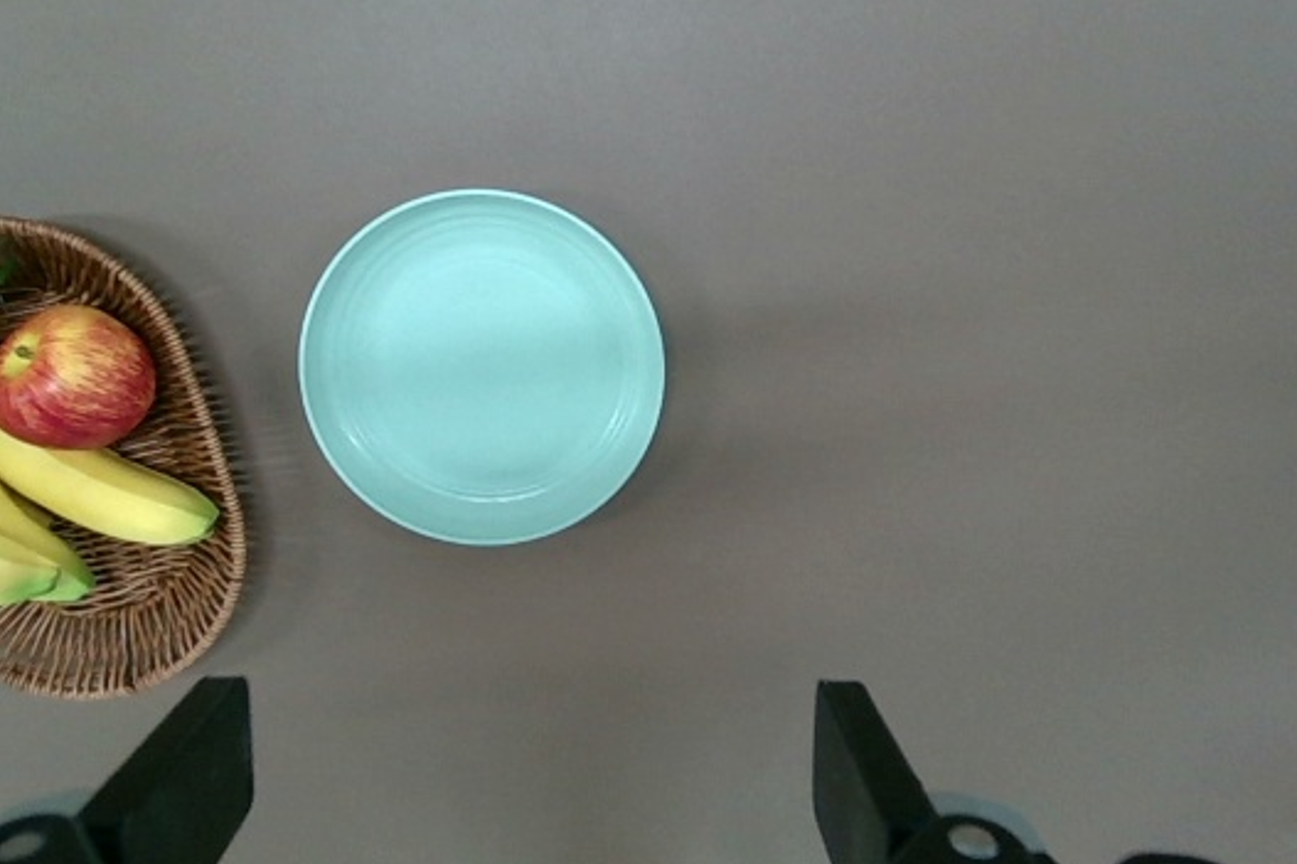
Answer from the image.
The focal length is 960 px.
check: width of the pale mint plate < 12 inches? Answer in JSON.

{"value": true}

camera to the pale mint plate distance pls
Measure in inches. Answer in JSON.

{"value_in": 21.1}

